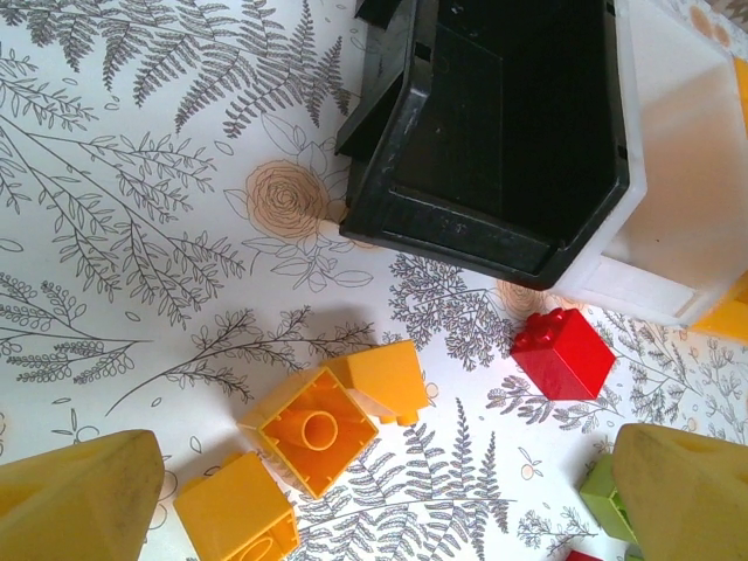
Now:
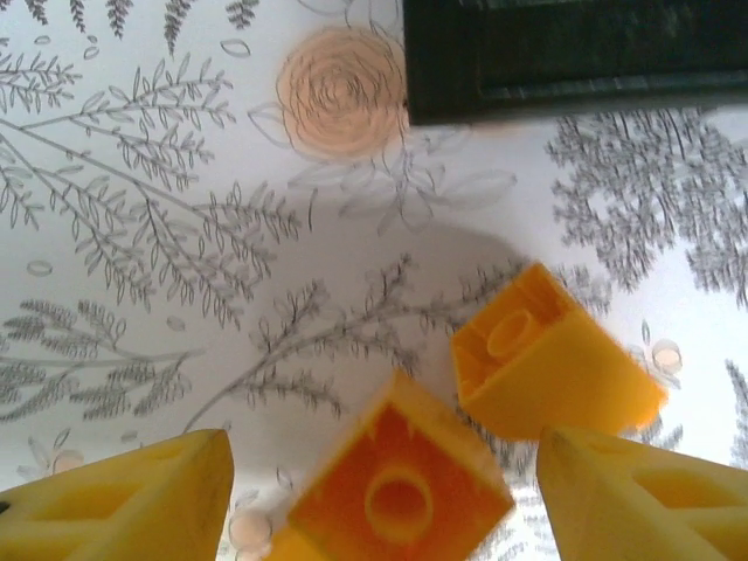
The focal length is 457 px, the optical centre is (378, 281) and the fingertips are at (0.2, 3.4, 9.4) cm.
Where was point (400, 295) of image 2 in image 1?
[299, 329]
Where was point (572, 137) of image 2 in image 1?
[402, 264]
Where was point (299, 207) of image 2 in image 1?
[246, 259]
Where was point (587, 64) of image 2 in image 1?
[425, 234]
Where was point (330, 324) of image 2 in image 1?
[251, 338]
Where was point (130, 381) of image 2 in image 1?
[77, 354]
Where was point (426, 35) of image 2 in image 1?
[369, 197]
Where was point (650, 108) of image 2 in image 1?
[439, 261]
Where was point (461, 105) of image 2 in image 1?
[371, 233]
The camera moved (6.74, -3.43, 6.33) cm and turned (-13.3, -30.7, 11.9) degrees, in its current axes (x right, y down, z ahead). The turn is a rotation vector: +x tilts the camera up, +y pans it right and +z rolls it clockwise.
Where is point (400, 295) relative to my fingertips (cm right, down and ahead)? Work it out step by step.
Same point in image 1: (299, 329)
Lens distortion: small
Corrected for the turn = (299, 329) rotated by (13.3, 30.7, -11.9) degrees = (553, 209)
Disparity in x = 553 - 400 = 153 px
Pixels from centre = 553 - 378 = 175 px
Depth = (focal length · move right - pixels from centre · move ahead) / disparity = (457 · 6.74 - 175 · 6.33) / 153 = (3080.18 - 1107.75) / 153 = 1972.43 / 153 = 12.9 cm
Right of the camera = (x - centre x) · depth / focal length = (400 - 378) · 12.9 / 457 = 0.6 cm
Down from the camera = (y - centre y) · depth / focal length = (295 - 281) · 12.9 / 457 = 0.4 cm
From the fingertips = (right, down, depth) - fingertips = (0.6, 0.4, 12.9) - (0.2, 3.4, 9.4) = (0.4, -3.0, 3.5) cm
Is that point where the fingertips would close? no
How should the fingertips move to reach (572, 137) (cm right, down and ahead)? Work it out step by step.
Same point in image 1: (402, 264)
Lens distortion: small
Corrected for the turn = (402, 264) rotated by (13.3, 30.7, -11.9) degrees = (671, 102)
Disparity in x = 671 - 572 = 99 px
Pixels from centre = 671 - 378 = 293 px
Depth = (focal length · move right - pixels from centre · move ahead) / disparity = (457 · 6.74 - 293 · 6.33) / 99 = (3080.18 - 1854.69) / 99 = 1225.49 / 99 = 12.4 cm
Right of the camera = (x - centre x) · depth / focal length = (572 - 378) · 12.4 / 457 = 5.3 cm
Down from the camera = (y - centre y) · depth / focal length = (137 - 281) · 12.4 / 457 = -3.9 cm
From the fingertips = (right, down, depth) - fingertips = (5.3, -3.9, 12.4) - (0.2, 3.4, 9.4) = (5.1, -7.3, 3.0) cm
Is that point where the fingertips would close? no
